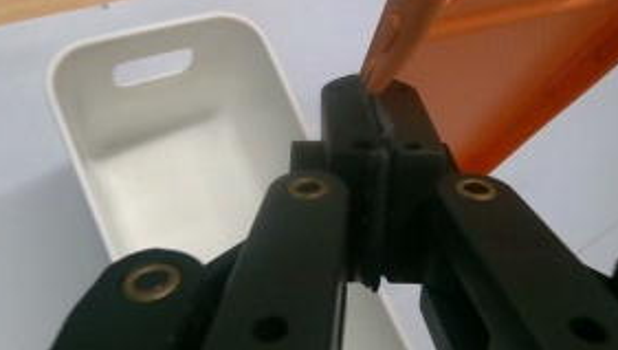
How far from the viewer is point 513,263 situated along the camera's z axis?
0.206ft

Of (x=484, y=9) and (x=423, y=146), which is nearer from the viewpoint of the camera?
(x=423, y=146)

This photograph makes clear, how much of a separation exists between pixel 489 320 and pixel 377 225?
0.032m

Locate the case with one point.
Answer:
(526, 27)

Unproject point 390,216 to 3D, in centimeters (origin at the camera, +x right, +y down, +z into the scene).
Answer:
(1.5, 0.8, 9.0)

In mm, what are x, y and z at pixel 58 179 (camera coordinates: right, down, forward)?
(-140, 2, 274)

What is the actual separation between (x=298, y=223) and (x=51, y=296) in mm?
232

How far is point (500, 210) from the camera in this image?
74 millimetres

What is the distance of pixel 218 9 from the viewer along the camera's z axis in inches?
13.15

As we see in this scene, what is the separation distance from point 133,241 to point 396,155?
0.727 ft

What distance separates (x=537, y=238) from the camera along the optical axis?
67 millimetres

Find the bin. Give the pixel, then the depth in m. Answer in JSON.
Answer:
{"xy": [163, 135], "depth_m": 0.294}

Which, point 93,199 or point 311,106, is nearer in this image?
point 93,199

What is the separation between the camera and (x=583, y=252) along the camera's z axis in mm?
359

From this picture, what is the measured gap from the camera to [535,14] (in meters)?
0.123

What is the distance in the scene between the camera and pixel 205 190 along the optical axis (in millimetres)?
292

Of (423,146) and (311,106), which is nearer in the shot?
(423,146)

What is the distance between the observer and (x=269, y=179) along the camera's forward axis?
0.302 meters

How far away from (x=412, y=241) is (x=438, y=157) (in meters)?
0.017
